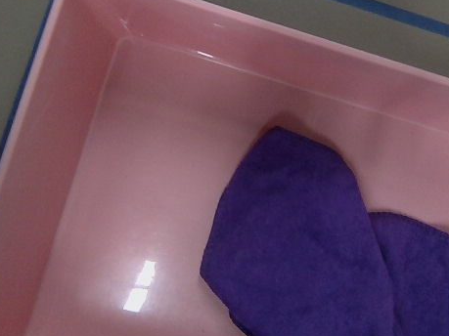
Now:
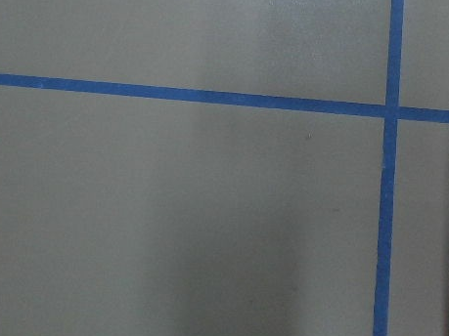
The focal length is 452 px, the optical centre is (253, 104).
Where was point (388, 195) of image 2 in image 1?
out of view
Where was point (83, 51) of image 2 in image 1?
out of view
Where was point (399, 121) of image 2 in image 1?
out of view
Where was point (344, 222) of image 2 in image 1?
[10, 9]
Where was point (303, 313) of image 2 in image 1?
out of view
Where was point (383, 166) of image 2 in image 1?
out of view
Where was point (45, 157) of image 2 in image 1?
out of view
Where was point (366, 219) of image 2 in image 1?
[32, 10]
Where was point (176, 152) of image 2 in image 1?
out of view
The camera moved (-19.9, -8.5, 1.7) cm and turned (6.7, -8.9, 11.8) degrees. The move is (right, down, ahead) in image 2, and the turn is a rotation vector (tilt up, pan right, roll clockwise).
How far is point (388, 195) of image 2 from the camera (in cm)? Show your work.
Match in image 1: out of view, so can't triangulate
Depth by eye ~ 34.0 cm
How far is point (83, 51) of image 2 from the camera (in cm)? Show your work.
Match in image 1: out of view, so can't triangulate
Depth by eye ~ 38.5 cm
